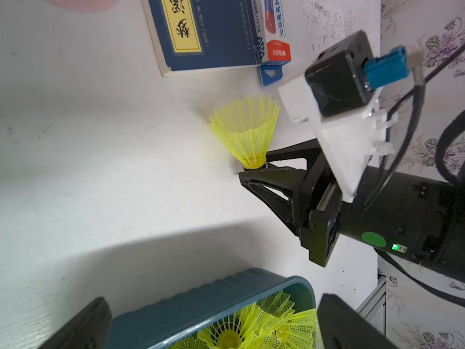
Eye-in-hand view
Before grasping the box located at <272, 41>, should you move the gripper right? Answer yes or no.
Yes.
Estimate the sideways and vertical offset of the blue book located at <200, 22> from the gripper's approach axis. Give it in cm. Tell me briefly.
Move the gripper 1.6 cm left and 12.0 cm up.
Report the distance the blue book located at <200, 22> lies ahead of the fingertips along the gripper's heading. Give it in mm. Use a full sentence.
The axial distance from the jaws to the blue book located at <200, 22> is 179 mm.
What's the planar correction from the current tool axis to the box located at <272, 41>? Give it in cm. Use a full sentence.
It's 6.3 cm right and 10.9 cm up in the gripper's frame.
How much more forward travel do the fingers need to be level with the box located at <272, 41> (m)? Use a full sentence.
Only counting the approach direction, the box located at <272, 41> is forward of the fingertip plane by 0.230 m.
